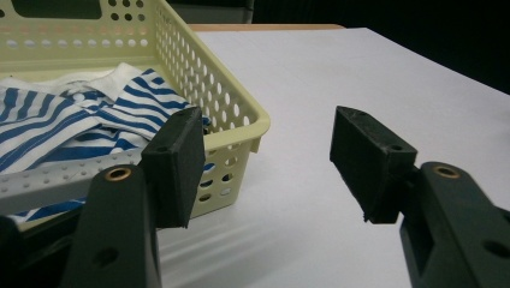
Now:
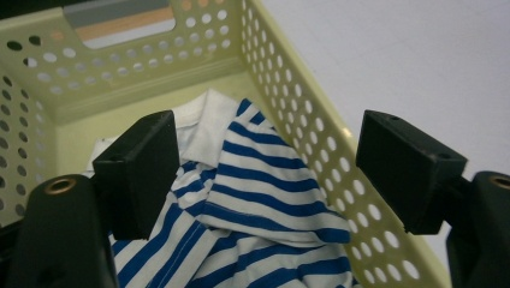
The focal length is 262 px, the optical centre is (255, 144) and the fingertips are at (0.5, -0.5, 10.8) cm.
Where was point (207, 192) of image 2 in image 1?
[102, 111]
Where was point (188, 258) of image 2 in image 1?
[68, 127]
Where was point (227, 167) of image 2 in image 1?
[125, 101]
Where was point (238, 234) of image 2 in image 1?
[122, 132]
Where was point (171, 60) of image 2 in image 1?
[94, 45]
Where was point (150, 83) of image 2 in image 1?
[72, 61]
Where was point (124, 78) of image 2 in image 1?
[47, 51]
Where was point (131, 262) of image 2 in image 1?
[12, 130]
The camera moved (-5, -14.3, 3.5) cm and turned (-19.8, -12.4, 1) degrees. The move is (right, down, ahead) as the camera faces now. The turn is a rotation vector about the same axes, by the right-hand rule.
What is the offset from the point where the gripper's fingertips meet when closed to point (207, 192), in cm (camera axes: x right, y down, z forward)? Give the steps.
In image 1: (102, 111)
Lens distortion: small
With the camera's turn undone = (102, 111) rotated by (19.8, 12.4, -1) degrees = (158, 21)
Shift in y = 21 − 192 = -171 px
Pixels from centre = 21 − 144 = -123 px
Depth = (focal length × move down − pixels from centre × move ahead) / shift = (262 × (-14.3) − (-123) × 3.5) / (-171) = (-3746.6 − (-430.5)) / (-171) = -3316.1 / (-171) = 19.4 cm
Right of the camera = (x − centre x) × depth / focal length = (207 − 255) × 19.4 / 262 = -3.6 cm
Down from the camera = (y − centre y) × depth / focal length = (192 − 144) × 19.4 / 262 = 3.6 cm
From the fingertips = (right, down, depth) − fingertips = (-3.6, 3.6, 19.4) − (0.5, -0.5, 10.8) = (-4.1, 4.1, 8.6) cm
If I closed now, would that point be between the fingertips? no
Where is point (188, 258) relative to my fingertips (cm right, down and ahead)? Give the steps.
In image 1: (68, 127)
Lens distortion: small
With the camera's turn undone = (68, 127) rotated by (19.8, 12.4, -1) degrees = (132, 41)
Shift in y = 41 − 258 = -217 px
Pixels from centre = 41 − 144 = -103 px
Depth = (focal length × move down − pixels from centre × move ahead) / shift = (262 × (-14.3) − (-103) × 3.5) / (-217) = (-3746.6 − (-360.5)) / (-217) = -3386.1 / (-217) = 15.6 cm
Right of the camera = (x − centre x) × depth / focal length = (188 − 255) × 15.6 / 262 = -4.0 cm
Down from the camera = (y − centre y) × depth / focal length = (258 − 144) × 15.6 / 262 = 6.8 cm
From the fingertips = (right, down, depth) − fingertips = (-4.0, 6.8, 15.6) − (0.5, -0.5, 10.8) = (-4.5, 7.3, 4.8) cm
If I closed now, would that point be between the fingertips? no
